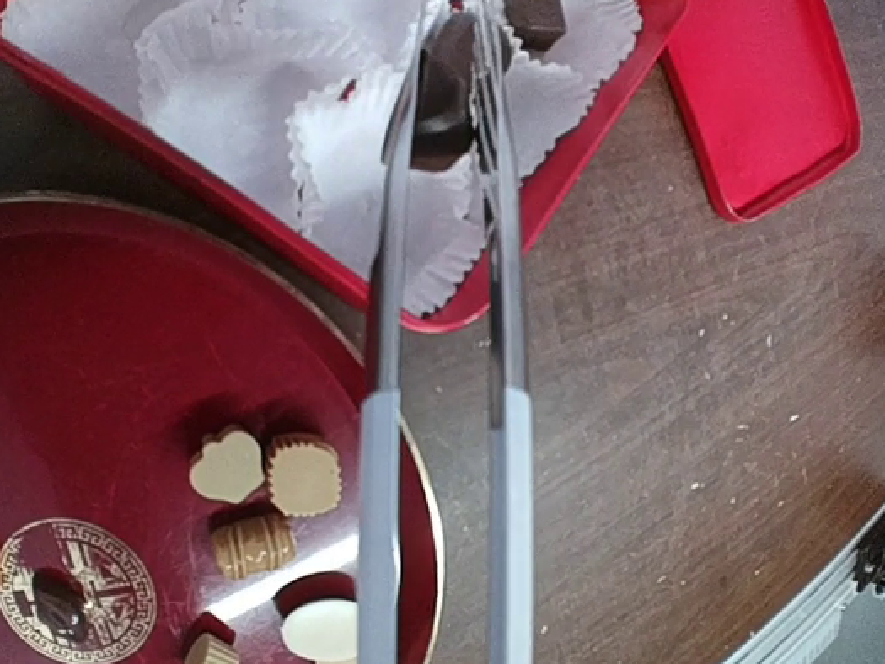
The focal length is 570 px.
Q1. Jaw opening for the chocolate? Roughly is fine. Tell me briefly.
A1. The chocolate is roughly 26mm across.

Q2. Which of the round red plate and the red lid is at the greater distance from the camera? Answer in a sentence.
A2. For the round red plate versus the red lid, the deeper object is the red lid.

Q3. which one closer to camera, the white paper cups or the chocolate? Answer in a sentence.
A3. Looking at the white paper cups and the chocolate, the camera sits closer to the white paper cups.

